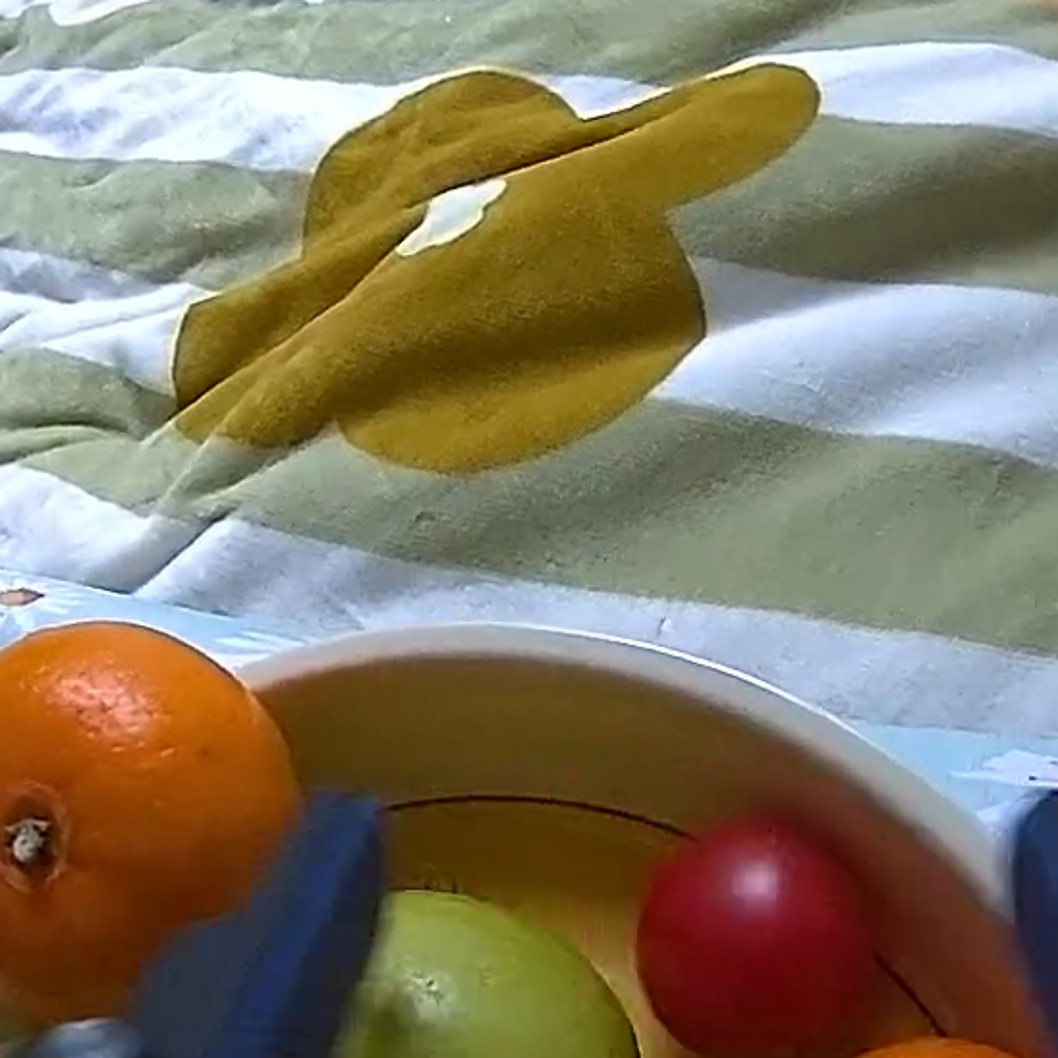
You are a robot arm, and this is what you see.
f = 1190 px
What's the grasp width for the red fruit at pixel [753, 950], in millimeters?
31 millimeters.
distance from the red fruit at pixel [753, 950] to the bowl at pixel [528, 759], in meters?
0.048 meters.
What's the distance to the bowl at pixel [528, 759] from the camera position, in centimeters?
17.4 centimeters.
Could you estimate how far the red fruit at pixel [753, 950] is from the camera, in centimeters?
14.4 centimeters.
